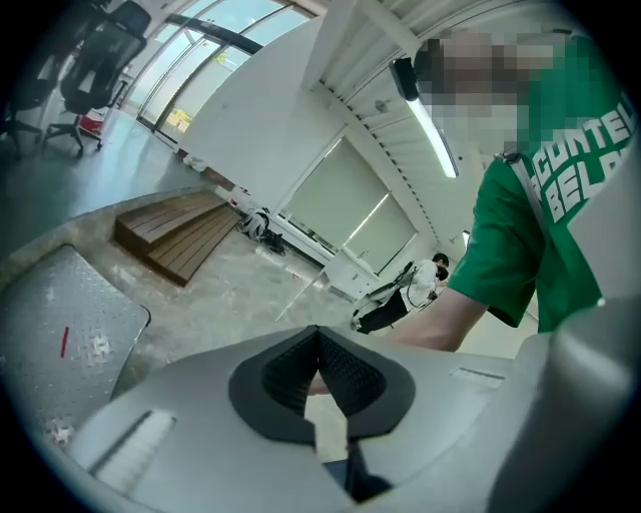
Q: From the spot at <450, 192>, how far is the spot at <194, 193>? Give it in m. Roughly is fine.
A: Looks like 4.1 metres.
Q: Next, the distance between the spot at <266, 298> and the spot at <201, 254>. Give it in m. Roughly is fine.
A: Approximately 0.7 metres.
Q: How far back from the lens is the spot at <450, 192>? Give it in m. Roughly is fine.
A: Around 2.2 metres.
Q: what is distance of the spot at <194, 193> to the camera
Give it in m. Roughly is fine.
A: The spot at <194, 193> sits about 1.6 metres away.
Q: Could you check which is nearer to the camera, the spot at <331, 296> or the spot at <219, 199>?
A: That would be the spot at <219, 199>.
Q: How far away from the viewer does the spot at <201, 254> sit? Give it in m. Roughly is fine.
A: Around 1.1 metres.
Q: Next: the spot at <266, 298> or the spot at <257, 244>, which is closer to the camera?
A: It's the spot at <266, 298>.
